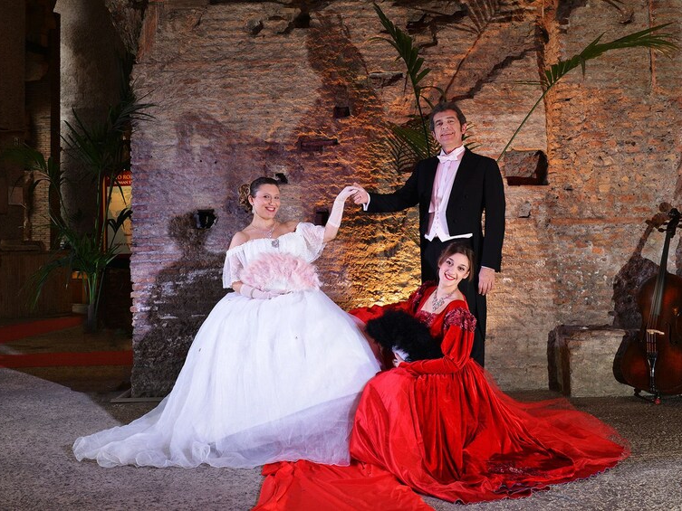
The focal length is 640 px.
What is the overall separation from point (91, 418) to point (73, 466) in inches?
45.0

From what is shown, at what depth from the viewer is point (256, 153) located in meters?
5.10

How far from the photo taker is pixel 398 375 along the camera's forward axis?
314cm

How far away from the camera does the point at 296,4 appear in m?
5.19

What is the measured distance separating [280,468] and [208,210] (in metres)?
2.54

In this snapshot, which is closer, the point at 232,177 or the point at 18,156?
the point at 232,177

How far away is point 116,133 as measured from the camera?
6639 mm

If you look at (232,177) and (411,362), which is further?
(232,177)

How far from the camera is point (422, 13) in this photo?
17.1ft

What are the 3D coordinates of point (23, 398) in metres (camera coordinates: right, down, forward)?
(-2.53, 1.14, 5.02)

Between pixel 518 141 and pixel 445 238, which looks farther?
pixel 518 141

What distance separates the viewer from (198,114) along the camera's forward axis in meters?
5.10

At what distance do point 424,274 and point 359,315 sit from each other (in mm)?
464

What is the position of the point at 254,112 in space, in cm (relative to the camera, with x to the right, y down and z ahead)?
(-69, -115, 511)

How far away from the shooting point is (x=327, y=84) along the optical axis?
5.14 meters

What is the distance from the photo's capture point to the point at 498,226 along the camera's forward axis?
3663 mm

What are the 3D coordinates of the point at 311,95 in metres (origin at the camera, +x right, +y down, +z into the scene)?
(-0.24, -1.29, 5.13)

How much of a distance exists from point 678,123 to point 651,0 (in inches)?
39.3

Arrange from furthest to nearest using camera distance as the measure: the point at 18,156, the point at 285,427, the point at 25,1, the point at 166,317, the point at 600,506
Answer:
the point at 25,1
the point at 18,156
the point at 166,317
the point at 285,427
the point at 600,506

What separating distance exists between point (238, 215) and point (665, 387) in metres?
3.39

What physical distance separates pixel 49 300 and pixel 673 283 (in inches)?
436

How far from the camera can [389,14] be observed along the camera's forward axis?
5.18 m

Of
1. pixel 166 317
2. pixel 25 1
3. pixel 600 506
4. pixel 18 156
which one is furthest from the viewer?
pixel 25 1
